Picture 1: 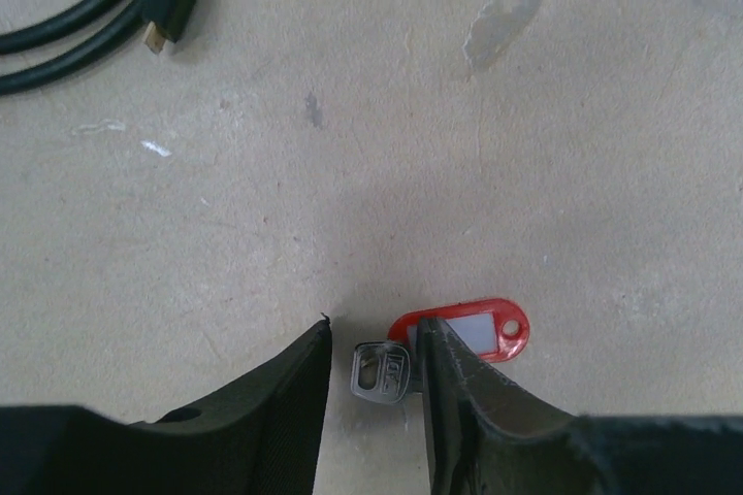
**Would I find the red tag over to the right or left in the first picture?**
Right

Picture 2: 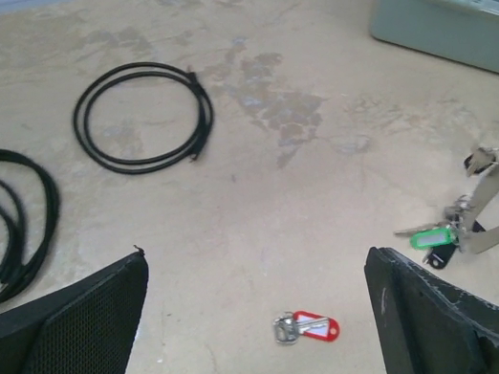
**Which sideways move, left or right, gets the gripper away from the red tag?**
Left

